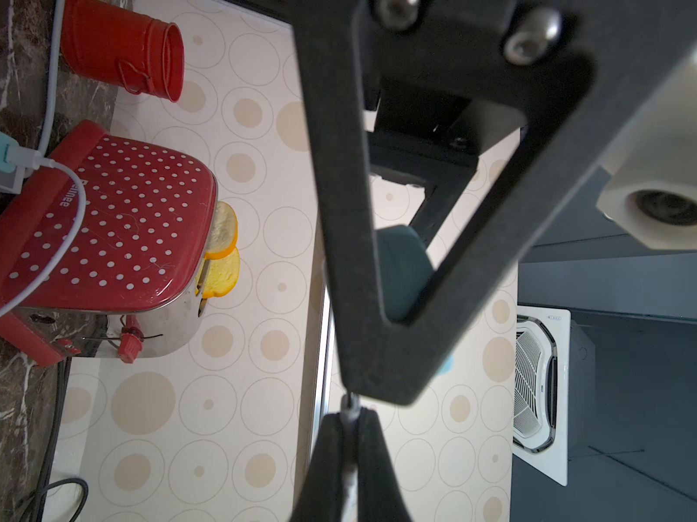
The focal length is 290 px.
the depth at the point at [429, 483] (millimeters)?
670 mm
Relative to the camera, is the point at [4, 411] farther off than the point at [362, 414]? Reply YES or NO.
YES
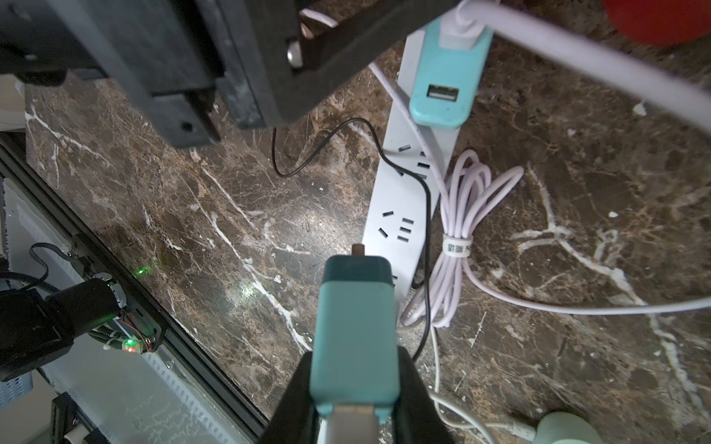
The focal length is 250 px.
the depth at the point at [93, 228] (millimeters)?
374 mm
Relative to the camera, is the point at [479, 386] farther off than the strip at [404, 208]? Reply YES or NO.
YES
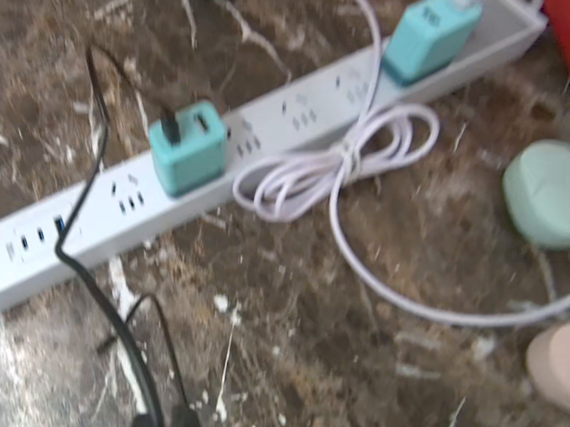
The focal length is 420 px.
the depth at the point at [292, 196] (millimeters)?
284 mm
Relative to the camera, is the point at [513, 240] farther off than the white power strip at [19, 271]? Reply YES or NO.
YES
